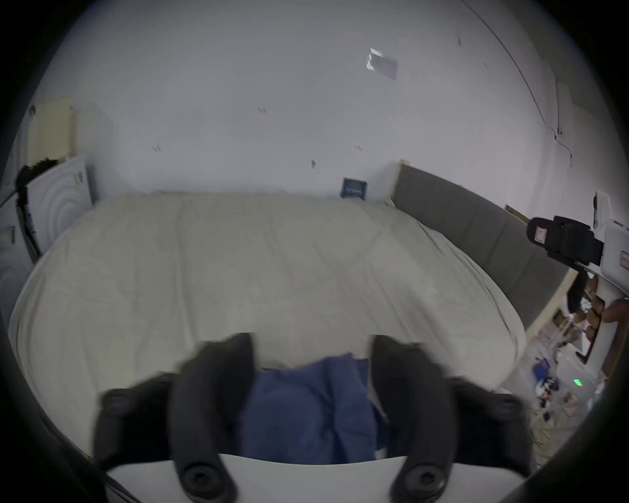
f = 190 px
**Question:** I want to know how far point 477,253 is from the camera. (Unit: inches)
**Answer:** 23.5 in

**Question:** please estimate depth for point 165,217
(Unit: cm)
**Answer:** 57.1 cm

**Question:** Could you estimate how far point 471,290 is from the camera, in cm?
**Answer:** 50.7 cm

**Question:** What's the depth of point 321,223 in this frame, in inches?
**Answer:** 28.8 in

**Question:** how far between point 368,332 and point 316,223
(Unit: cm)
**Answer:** 47.5 cm

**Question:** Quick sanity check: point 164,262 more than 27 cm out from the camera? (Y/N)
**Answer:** Y

